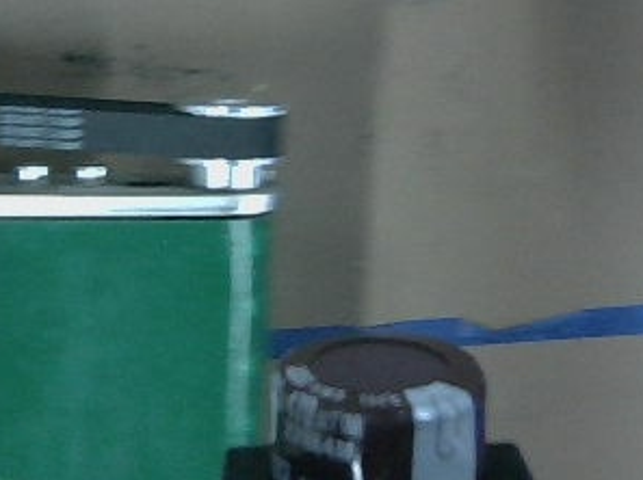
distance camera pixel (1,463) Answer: 0.241 m
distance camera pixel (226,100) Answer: 0.291 m
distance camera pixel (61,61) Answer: 0.284 m
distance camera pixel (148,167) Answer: 0.237 m
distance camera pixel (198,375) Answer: 0.240 m
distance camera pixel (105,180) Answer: 0.237 m
